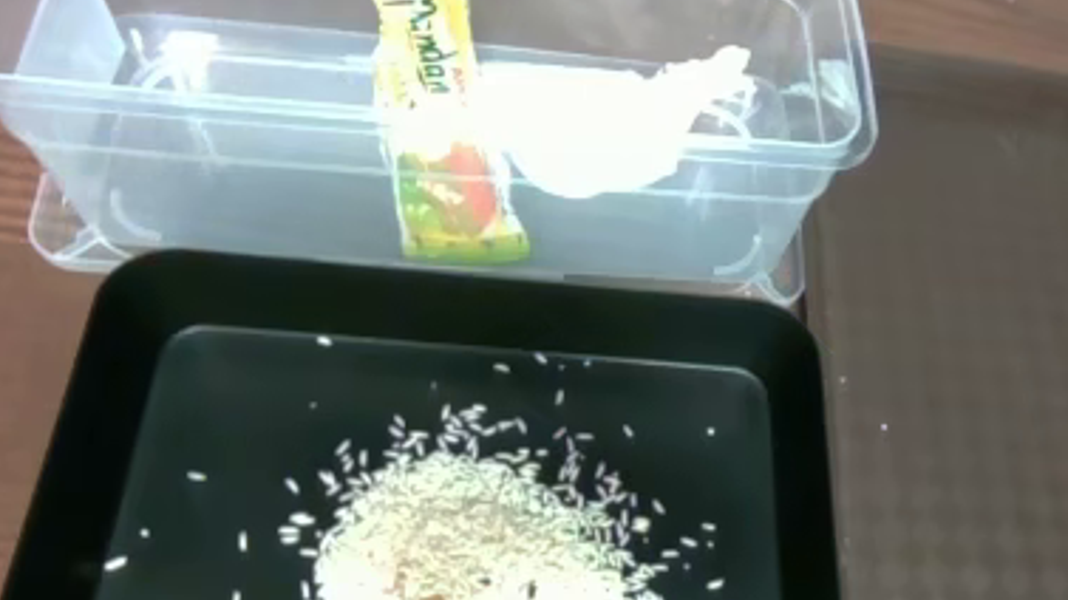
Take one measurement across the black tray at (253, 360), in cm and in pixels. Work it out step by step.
Real span ≈ 27.7 cm
Opposite edges: (30, 515), (832, 531)
Span in pixels = √((832 - 30)² + (531 - 515)²) = 802 px
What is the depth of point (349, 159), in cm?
32.4
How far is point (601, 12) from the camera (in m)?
0.417
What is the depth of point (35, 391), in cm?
34.9
